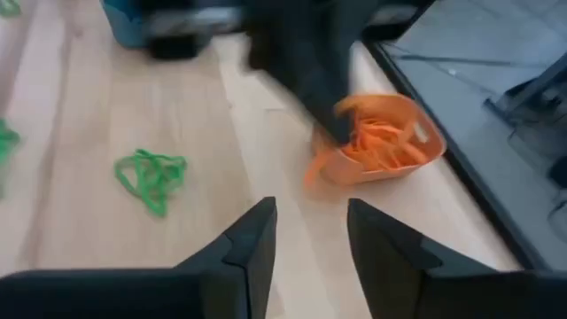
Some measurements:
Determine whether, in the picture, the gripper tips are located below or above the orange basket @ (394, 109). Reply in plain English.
In the picture, the gripper tips are below the orange basket @ (394, 109).
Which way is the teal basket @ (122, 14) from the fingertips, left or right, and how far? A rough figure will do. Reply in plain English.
8 inches to the left or so.
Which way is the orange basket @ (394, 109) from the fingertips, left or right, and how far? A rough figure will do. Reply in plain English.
6 inches to the right or so.
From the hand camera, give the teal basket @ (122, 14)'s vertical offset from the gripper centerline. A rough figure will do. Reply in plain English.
Move 4 inches up.
